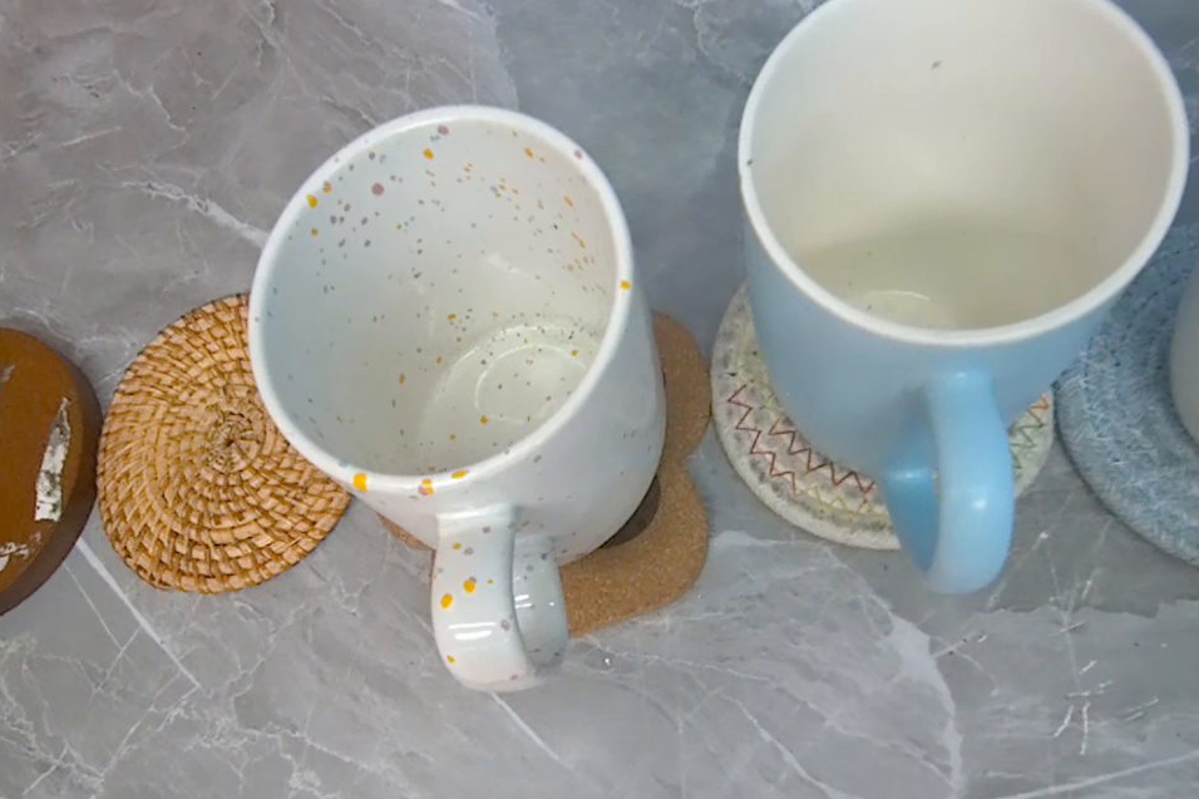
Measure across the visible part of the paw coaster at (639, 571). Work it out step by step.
Actual size: about 8.4 cm
Edges: (609, 626), (708, 367)
Size in pixels = sqrt((708 - 609)^2 + (626 - 367)^2) = 277 px
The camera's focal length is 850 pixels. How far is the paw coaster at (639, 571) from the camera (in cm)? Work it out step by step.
Depth = focal length * actual size / size in pixels = 850 * 8.4 / 277 = 25.8 cm
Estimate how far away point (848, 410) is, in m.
0.192
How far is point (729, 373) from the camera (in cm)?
27.2
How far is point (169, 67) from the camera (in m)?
0.366
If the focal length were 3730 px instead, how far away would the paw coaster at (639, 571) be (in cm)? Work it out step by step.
Depth = focal length * actual size / size in pixels = 3730 * 8.4 / 277 = 113.1 cm
